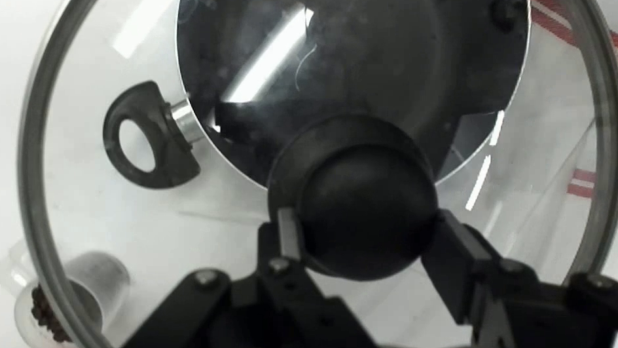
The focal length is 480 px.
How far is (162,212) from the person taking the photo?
48.2cm

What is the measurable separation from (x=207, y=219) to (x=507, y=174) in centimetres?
29.4

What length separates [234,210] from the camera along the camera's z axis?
0.479m

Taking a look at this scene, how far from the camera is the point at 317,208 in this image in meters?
0.159

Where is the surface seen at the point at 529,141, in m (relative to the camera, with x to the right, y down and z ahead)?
(0.204, -0.030, 0.464)

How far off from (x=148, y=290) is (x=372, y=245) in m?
0.399

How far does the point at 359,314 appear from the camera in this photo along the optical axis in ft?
1.646

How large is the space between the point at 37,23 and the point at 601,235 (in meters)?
0.493

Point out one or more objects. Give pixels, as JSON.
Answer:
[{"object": "lid", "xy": [351, 93]}]

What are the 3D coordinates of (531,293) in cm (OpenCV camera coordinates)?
(5.3, 2.9, 11.9)

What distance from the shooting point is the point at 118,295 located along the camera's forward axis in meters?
0.468

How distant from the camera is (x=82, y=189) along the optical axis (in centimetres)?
48.1

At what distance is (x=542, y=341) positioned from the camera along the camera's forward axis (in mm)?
94

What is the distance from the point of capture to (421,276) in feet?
1.617

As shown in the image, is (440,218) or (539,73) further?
(539,73)

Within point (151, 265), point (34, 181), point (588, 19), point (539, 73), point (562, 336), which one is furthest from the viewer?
point (151, 265)

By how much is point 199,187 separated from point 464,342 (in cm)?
31.6

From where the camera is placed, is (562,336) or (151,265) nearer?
(562,336)
